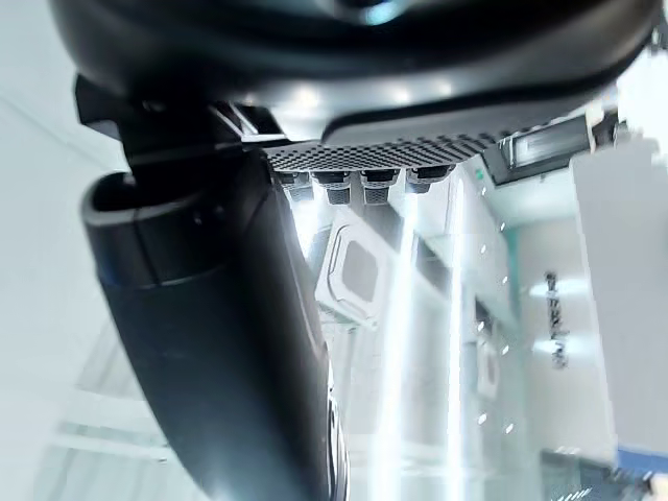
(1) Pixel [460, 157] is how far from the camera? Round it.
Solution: roughly 3 inches
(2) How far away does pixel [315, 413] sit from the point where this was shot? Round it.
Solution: roughly 3 inches
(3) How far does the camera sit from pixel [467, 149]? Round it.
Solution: roughly 3 inches
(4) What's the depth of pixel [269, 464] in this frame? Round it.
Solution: roughly 3 inches
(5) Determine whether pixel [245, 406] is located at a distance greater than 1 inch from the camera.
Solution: yes
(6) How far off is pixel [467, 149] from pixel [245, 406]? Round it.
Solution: roughly 3 inches
